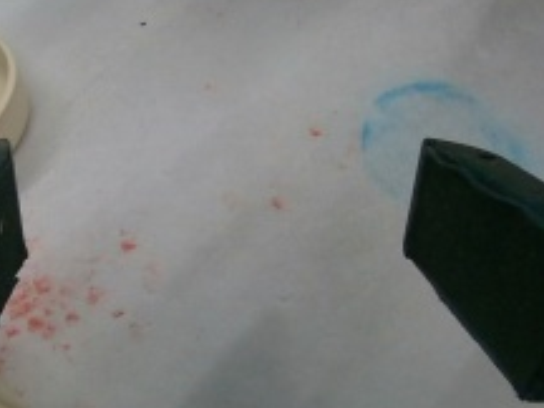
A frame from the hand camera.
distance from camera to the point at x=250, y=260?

Roughly 15.3 cm from the viewpoint.

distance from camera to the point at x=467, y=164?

Roughly 9.5 cm from the viewpoint.

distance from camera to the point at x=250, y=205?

Roughly 16.3 cm from the viewpoint.

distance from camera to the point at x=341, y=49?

Roughly 19.6 cm from the viewpoint.

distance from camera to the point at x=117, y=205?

Roughly 16.3 cm from the viewpoint.

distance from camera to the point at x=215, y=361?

Roughly 13.8 cm from the viewpoint.

